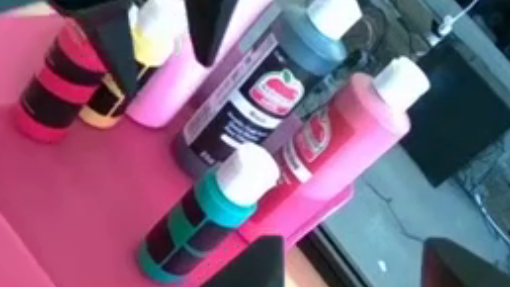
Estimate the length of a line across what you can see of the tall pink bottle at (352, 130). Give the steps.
Physical span ≈ 16.4 cm
Edges: (247, 239), (415, 66)
Span in pixels = √((415 − 247)² + (239 − 66)²) = 241 px
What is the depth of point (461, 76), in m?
2.762
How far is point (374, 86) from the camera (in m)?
0.397
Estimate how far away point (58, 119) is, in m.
0.374
